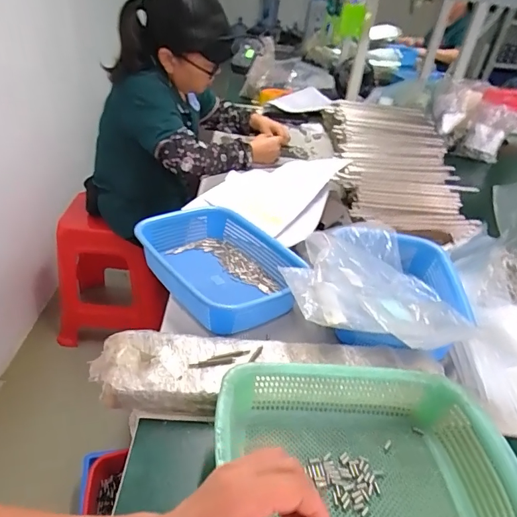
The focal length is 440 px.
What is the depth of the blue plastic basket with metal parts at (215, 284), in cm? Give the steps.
Opposite edges: (143, 220), (282, 315)
Real size ~ 29.2 cm
Size in the image = sqrt((282 - 143)**2 + (315 - 220)**2) = 168 px
Distance = focal length * real size / size in the image = 440 * 29.2 / 168 = 76.5 cm
